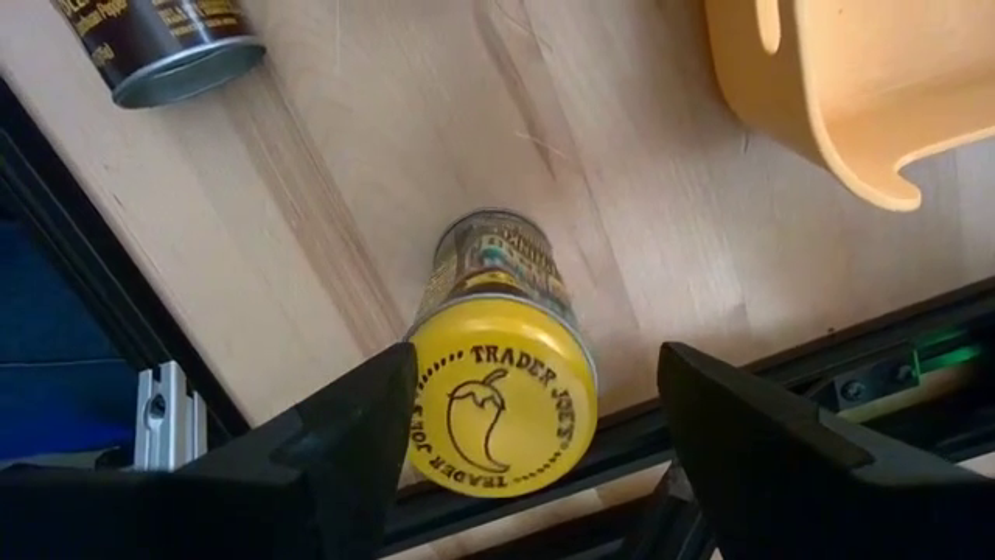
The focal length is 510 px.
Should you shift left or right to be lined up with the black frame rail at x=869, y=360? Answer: Hmm, right.
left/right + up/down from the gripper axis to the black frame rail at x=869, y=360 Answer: Move the gripper 14 centimeters to the right and 5 centimeters down.
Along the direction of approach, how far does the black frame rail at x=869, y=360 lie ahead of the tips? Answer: The black frame rail at x=869, y=360 is 8 centimeters ahead.
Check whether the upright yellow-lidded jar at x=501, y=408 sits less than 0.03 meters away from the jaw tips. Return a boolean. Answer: true
